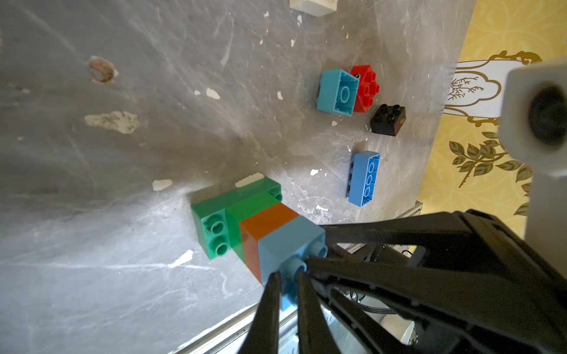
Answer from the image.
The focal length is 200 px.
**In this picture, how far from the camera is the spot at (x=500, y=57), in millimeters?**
That's 470 millimeters.

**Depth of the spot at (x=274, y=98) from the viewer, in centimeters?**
Approximately 15.3 centimeters.

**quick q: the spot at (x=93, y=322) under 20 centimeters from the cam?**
yes

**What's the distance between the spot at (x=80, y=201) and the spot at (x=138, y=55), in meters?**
My estimate is 0.072 meters.

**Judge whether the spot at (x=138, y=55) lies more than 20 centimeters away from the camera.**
no

